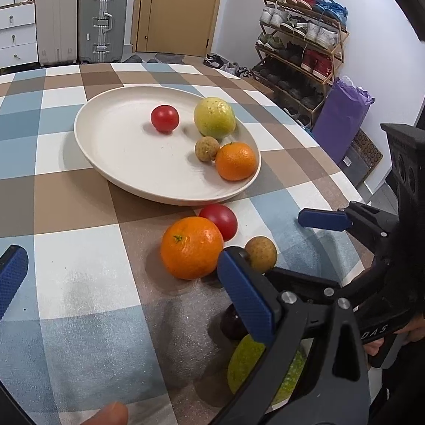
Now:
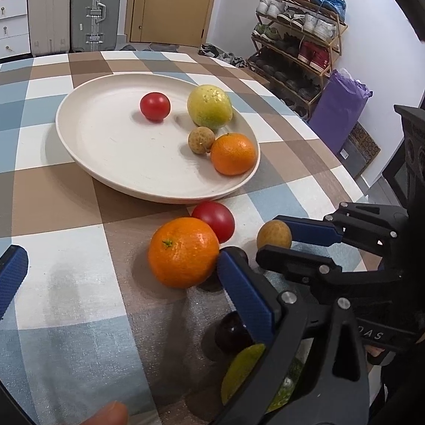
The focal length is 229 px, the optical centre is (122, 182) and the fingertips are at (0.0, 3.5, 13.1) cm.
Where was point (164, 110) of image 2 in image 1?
[173, 122]
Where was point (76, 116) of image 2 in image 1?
[92, 125]
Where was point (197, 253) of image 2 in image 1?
[203, 247]
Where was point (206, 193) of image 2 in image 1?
[211, 196]
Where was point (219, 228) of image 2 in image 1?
[224, 227]
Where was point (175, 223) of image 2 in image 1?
[184, 221]
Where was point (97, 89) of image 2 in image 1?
[110, 101]
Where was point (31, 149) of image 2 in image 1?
[49, 155]
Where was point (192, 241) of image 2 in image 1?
[199, 236]
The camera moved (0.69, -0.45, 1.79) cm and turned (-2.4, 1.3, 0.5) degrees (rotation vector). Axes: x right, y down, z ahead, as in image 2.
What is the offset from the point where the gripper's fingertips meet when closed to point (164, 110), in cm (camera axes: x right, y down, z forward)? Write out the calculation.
Match in image 1: (173, 122)
Lens distortion: small
With the camera's turn undone = (173, 122) rotated by (2.4, -1.3, -0.5) degrees = (168, 112)
Shift in x = 168 - 164 = 4 px, too small to triangulate
Depth by eye ≈ 22.8 cm
Right of the camera ≈ 4.4 cm
Down from the camera ≈ -7.5 cm
From the fingertips = (right, down, depth) - fingertips = (4.4, -7.5, 22.8) - (0.0, 3.5, 13.1) = (4.4, -11.0, 9.7) cm
Would closing now pinch that exact spot? no
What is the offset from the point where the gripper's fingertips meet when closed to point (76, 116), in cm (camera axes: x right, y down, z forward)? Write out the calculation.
Match in image 1: (92, 125)
Lens distortion: small
With the camera's turn undone = (92, 125) rotated by (2.4, -1.3, -0.5) degrees = (86, 115)
Shift in x = 86 - 76 = 10 px
Pixels from centre = 86 - 122 = -36 px
Depth = (focal length * move right - pixels from centre * move ahead) / shift = (229 * 0.69 - (-36) * 1.79) / 10 = (158.01 - (-64.44)) / 10 = 222.45 / 10 = 22.2 cm
Right of the camera ≈ -4.6 cm
Down from the camera ≈ -6.7 cm
From the fingertips = (right, down, depth) - fingertips = (-4.6, -6.7, 22.2) - (0.0, 3.5, 13.1) = (-4.6, -10.2, 9.1) cm
Would closing now pinch that exact spot? no
